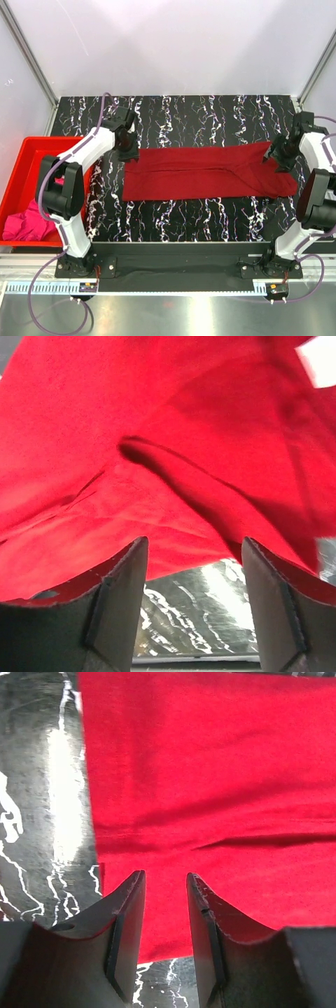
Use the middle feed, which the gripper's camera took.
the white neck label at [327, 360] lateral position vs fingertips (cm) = 7.2 to the right
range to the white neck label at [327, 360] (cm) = 14.5
